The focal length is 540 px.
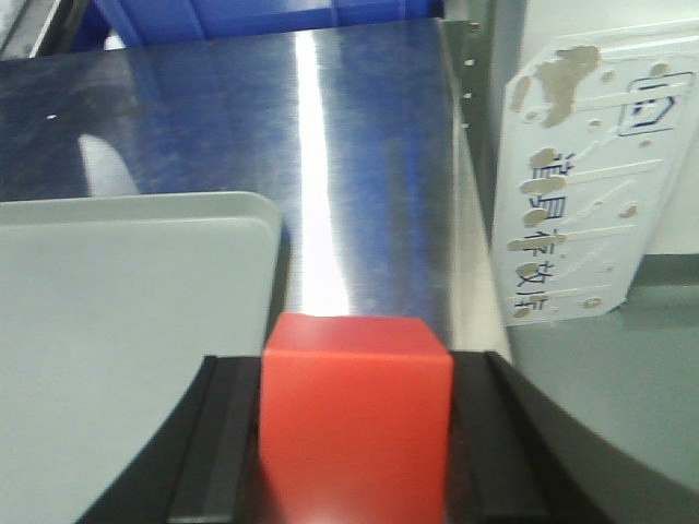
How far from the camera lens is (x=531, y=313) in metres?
1.152

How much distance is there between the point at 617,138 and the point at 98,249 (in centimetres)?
73.3

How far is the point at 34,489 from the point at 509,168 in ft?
2.630

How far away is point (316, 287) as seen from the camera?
0.993ft

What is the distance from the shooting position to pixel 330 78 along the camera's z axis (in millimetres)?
458

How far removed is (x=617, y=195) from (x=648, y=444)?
0.468 meters

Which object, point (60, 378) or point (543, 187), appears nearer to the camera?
point (60, 378)

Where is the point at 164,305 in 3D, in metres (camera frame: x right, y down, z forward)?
(-0.107, 0.034, 0.304)

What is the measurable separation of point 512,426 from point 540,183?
0.835m

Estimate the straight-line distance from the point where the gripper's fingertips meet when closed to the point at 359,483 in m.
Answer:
0.027

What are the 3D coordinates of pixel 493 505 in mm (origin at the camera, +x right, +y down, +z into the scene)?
(20, 38, 79)

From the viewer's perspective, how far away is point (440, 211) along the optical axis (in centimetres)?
33.6

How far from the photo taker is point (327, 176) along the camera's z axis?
372 millimetres

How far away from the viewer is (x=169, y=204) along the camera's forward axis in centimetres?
34.8

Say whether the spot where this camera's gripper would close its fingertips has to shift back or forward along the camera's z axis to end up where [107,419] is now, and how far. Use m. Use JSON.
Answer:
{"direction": "forward", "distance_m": 0.143}

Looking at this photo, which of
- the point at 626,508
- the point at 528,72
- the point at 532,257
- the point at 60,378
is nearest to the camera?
the point at 626,508

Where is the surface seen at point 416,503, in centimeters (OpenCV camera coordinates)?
(1.2, 4.7, 9.8)

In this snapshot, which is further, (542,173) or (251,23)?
(542,173)

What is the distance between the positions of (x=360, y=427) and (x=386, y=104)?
0.358m

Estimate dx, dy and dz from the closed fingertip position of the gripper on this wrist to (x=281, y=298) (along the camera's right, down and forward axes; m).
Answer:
(-0.040, 0.000, 0.178)

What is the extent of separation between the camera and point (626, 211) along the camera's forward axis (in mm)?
911

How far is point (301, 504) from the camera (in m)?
0.097

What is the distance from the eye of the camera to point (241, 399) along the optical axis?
98mm

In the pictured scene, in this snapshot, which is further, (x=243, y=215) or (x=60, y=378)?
(x=243, y=215)

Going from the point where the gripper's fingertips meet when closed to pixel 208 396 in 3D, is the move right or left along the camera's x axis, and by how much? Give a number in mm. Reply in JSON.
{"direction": "left", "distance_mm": 26}

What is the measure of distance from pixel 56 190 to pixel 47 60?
0.234m

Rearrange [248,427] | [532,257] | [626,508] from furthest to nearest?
[532,257], [248,427], [626,508]
